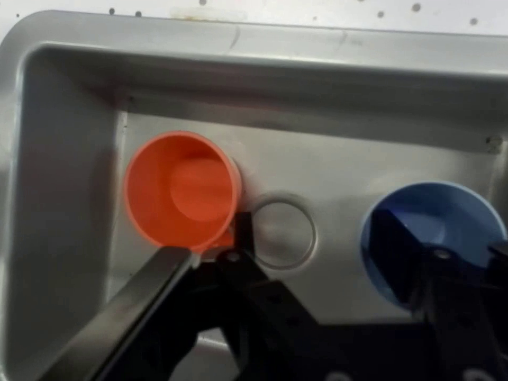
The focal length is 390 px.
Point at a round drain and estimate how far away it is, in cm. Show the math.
Pixel: (283, 223)
Opposite edges: (281, 200), (287, 268)
Apparent size = sqrt((287 - 281)^2 + (268 - 200)^2) = 68 px
Physical size ≈ 4.0 cm
Distance = focal length * physical size / apparent size = 390 * 4.0 / 68 = 22.9 cm
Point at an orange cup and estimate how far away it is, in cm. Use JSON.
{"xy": [181, 178], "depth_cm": 22.9}
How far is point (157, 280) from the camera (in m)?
0.101
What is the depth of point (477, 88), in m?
0.141
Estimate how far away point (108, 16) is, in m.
0.161
